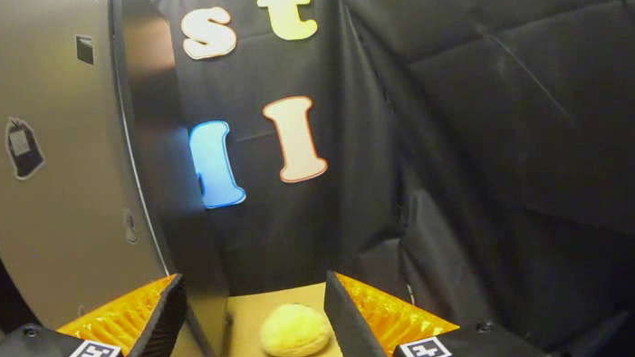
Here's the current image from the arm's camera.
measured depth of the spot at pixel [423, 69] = 673 mm.
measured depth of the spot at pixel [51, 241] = 149 mm.
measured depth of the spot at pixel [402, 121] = 912 mm.
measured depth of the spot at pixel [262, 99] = 932 mm.
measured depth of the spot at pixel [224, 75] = 885 mm.
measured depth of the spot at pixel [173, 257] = 376 mm.
